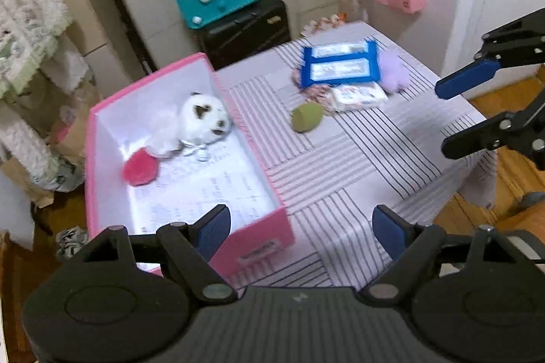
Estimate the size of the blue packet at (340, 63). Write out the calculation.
Physical size ≈ 12.5 cm
Endpoints: (301, 67), (377, 60)
Size in pixels = √((377 − 301)² + (67 − 60)²) = 76 px
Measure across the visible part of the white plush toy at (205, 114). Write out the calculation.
Physical size ≈ 7.1 cm
Endpoints: (205, 94), (205, 144)
Size in pixels = 144 − 94 = 50 px
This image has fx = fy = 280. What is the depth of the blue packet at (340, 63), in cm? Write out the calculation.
Distance = focal length × physical size ÷ size in pixels = 280 × 12.5 ÷ 76 = 46.1 cm
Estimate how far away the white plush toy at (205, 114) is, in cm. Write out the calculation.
Distance = focal length × physical size ÷ size in pixels = 280 × 7.1 ÷ 50 = 39.8 cm
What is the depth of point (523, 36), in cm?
15.7
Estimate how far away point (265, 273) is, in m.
0.303
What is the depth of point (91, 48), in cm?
95.3
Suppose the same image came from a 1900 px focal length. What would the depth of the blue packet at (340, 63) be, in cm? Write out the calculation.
Distance = focal length × physical size ÷ size in pixels = 1900 × 12.5 ÷ 76 = 312.5 cm
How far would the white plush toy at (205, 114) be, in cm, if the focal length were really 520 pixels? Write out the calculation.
Distance = focal length × physical size ÷ size in pixels = 520 × 7.1 ÷ 50 = 73.8 cm
